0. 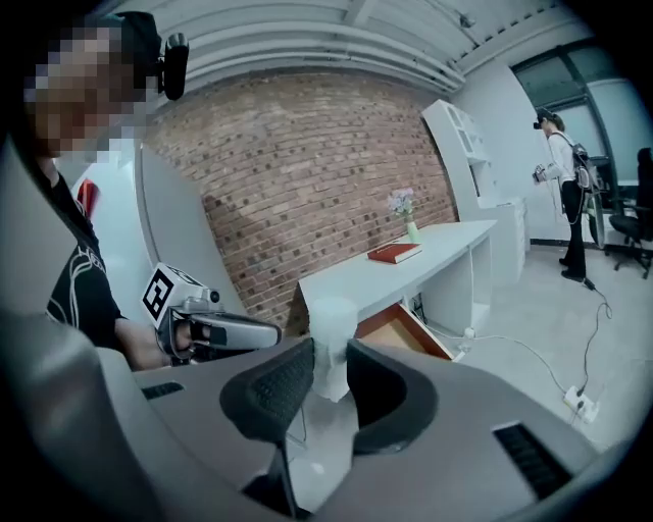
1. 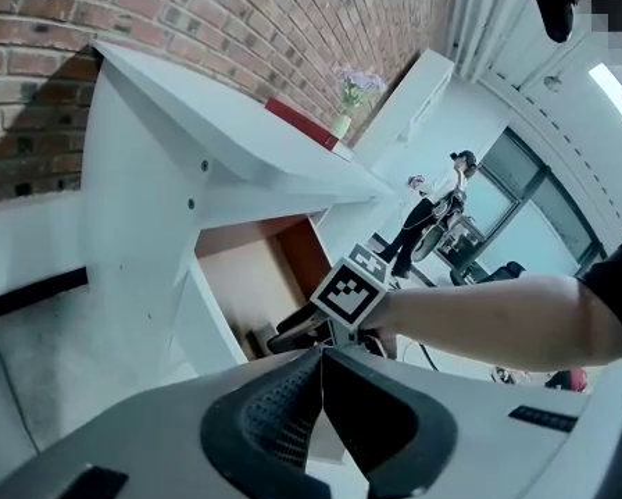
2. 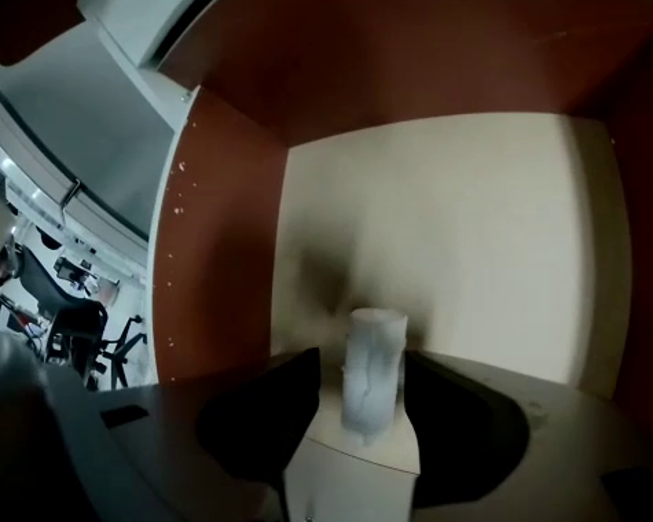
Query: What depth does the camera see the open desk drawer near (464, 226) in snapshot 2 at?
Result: 12.6 cm.
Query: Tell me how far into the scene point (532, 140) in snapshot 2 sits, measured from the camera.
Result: 9.8 cm.
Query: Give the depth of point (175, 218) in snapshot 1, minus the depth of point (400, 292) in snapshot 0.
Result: -32.2 cm.
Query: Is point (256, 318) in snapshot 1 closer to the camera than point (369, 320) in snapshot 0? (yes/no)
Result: Yes.
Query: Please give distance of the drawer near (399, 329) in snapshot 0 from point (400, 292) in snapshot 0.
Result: 25.3 cm.
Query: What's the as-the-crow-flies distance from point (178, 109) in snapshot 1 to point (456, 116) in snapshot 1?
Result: 356.9 cm.
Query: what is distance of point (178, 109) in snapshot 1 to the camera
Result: 10.1 cm.
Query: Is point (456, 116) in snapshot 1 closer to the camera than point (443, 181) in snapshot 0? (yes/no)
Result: No.
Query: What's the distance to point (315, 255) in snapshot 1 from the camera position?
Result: 48.0 cm.
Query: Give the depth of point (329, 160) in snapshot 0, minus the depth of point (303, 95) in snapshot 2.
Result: 91.1 cm.
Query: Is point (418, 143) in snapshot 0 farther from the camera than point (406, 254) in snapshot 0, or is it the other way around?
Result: Point (418, 143) in snapshot 0.
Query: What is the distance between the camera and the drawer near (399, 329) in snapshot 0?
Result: 62.1 cm.
